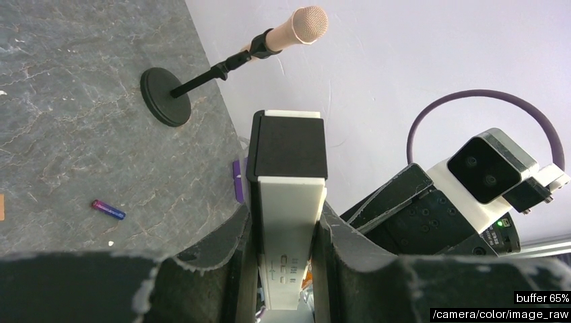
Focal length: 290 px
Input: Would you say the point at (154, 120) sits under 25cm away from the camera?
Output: no
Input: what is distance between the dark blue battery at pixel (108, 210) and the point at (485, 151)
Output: 41.4cm
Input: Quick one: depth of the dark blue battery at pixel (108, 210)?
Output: 37.0cm
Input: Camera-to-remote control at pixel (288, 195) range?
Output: 8.6cm
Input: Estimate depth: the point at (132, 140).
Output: 45.1cm
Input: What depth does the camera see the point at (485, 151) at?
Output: 20.5cm
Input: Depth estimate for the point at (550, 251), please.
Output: 71.8cm
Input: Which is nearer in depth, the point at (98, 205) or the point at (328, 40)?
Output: the point at (98, 205)
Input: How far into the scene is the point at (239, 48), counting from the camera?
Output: 80.5cm
